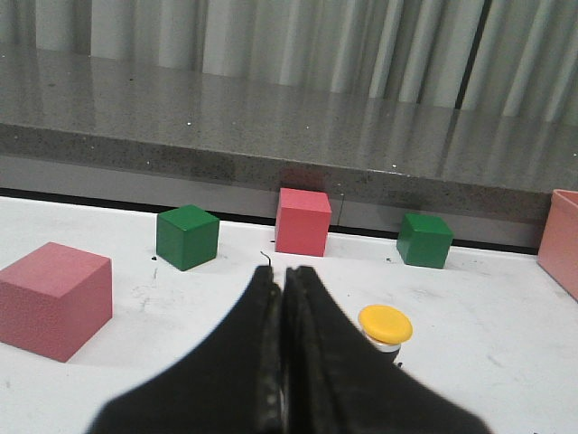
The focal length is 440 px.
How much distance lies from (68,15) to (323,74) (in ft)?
2.117

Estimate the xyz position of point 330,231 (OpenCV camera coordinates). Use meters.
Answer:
(0.056, 0.049, 0.615)

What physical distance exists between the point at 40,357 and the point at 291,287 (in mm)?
308

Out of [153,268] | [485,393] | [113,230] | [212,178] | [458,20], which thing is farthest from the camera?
[458,20]

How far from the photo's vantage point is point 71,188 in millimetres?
575

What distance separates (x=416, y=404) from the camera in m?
0.063

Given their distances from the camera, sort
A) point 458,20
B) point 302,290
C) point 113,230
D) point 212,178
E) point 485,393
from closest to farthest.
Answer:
point 302,290 < point 485,393 < point 113,230 < point 212,178 < point 458,20

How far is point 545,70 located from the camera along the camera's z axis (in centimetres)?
117.3

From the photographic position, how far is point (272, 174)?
1.855 ft

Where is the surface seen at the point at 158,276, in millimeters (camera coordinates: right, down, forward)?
(-133, 80, 451)

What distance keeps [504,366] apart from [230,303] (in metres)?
0.255

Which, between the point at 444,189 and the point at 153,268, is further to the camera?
the point at 444,189

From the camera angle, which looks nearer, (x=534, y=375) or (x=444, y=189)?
(x=534, y=375)

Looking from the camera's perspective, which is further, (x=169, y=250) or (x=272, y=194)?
(x=272, y=194)

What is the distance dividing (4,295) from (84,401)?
97 millimetres

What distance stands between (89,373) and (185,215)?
0.188 meters

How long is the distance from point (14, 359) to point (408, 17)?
1.089 meters

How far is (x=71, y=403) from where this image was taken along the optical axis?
0.991 ft

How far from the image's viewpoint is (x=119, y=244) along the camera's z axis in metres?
0.497

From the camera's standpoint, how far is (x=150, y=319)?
39.1cm

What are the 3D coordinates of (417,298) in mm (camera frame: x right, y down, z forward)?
(139, 110, 482)

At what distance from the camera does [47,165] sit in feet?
1.839

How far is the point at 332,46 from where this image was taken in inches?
44.20
